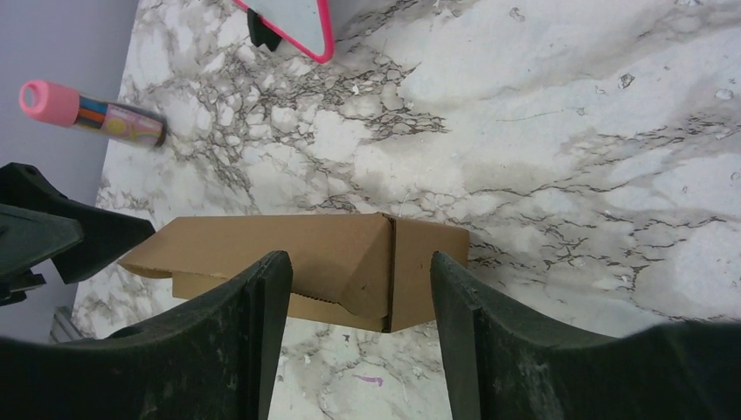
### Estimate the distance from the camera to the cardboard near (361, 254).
Maybe 156mm.

